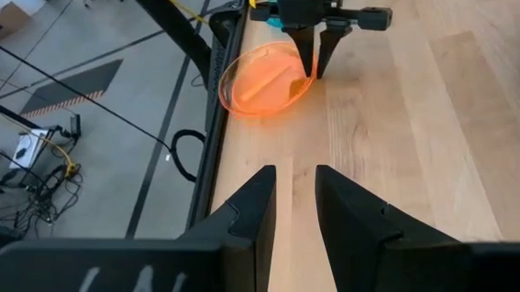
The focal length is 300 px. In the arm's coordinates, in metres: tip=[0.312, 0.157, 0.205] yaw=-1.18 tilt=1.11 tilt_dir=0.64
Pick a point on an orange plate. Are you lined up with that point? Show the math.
Orange plate: at (264, 81)
Spot straight below the gripper: below the image
Error right in the image ≈ -0.119 m
Error up in the image ≈ 0.318 m
Image right, in the arm's axes = (cos(yaw), sin(yaw)) = (cos(-1.18), sin(-1.18)) = (0.381, -0.925)
Image up, in the arm's axes = (-sin(yaw), cos(yaw)) = (0.925, 0.381)
Move = error right * image right + error up * image up = -0.119 * (0.381, -0.925) + 0.318 * (0.925, 0.381) = (0.249, 0.231) m
Target = tip + move = (0.312, 0.157) + (0.249, 0.231) = (0.561, 0.388) m
Distance to move = sqrt(0.249^2 + 0.231^2) = 0.340 m
Lined up (within 0.02 m)? 0.340 >= 0.02, so no
